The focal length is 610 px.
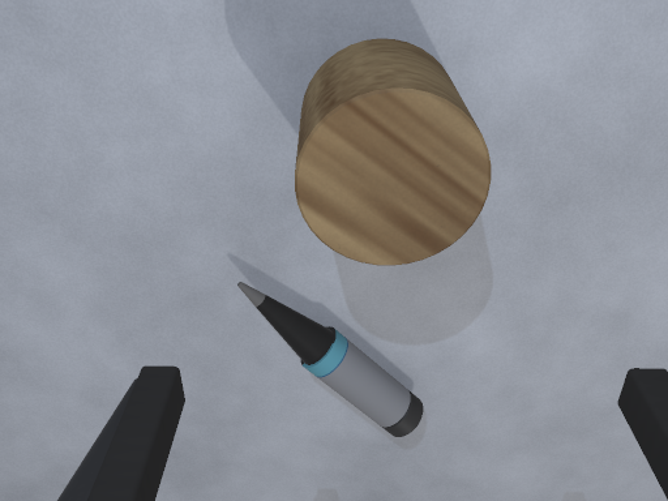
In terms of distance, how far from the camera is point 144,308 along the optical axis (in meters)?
0.22

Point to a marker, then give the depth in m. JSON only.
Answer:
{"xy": [342, 367], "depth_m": 0.212}

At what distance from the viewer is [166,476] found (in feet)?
0.88

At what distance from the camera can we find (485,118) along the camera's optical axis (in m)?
0.18

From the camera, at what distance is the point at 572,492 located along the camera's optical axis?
27.8cm

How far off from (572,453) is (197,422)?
0.525 feet

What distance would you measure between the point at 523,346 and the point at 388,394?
0.180 feet

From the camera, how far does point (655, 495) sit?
0.28 m

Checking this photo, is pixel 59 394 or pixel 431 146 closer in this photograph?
pixel 431 146

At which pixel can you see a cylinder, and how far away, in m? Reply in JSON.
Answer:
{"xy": [388, 155], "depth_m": 0.139}

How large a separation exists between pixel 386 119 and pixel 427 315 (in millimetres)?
104

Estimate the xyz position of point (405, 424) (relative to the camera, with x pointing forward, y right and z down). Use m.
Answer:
(0.227, 0.026, 0.065)

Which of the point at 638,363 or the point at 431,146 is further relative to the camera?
the point at 638,363

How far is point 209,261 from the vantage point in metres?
0.21

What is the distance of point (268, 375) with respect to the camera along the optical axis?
0.24 m

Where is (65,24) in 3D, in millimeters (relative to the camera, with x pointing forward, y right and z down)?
(165, -73, -61)

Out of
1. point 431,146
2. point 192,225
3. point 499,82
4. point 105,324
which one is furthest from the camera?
point 105,324

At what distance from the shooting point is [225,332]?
224 mm

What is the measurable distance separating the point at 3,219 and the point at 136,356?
0.07 m
